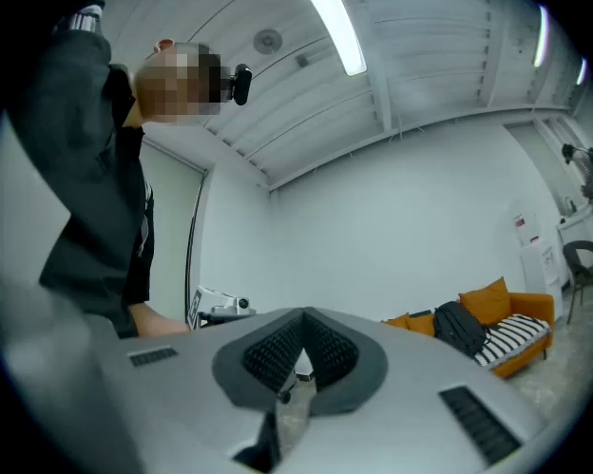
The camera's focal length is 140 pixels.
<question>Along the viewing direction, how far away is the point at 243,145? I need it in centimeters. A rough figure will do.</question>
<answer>162 cm</answer>
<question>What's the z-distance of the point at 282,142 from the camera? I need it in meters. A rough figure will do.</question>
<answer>1.67 m</answer>
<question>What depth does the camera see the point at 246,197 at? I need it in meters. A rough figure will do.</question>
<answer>1.80 m</answer>
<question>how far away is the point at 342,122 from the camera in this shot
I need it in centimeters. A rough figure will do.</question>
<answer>143 cm</answer>
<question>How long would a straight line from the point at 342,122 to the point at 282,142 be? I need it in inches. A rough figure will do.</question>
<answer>31 in</answer>
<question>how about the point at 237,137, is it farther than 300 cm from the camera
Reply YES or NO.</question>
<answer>NO</answer>
